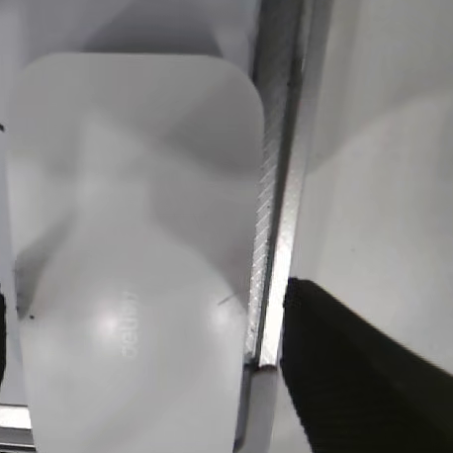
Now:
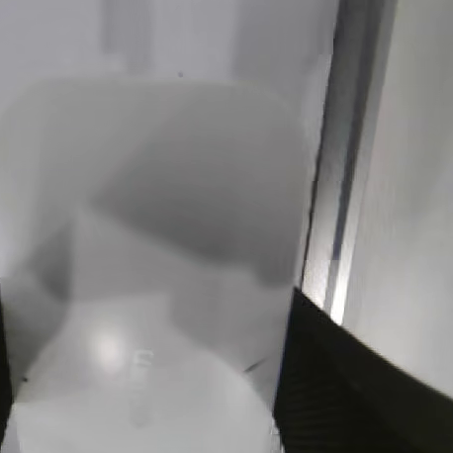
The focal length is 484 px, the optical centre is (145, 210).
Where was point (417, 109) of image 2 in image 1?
out of view
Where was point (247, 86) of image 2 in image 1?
out of view
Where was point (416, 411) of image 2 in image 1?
on the gripper
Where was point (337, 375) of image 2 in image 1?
on the gripper
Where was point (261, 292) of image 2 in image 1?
moved
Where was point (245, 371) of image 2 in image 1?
moved
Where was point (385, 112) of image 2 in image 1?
out of view
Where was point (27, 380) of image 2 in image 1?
moved
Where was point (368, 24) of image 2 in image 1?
out of view
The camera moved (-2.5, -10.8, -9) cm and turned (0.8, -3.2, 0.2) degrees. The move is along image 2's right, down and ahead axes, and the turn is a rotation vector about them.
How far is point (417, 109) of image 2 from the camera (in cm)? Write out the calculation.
Match in image 1: out of view, so can't triangulate
Estimated depth ≈ 18.1 cm
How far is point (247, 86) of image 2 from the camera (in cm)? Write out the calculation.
Match in image 1: out of view, so can't triangulate
Estimated depth ≈ 18.1 cm
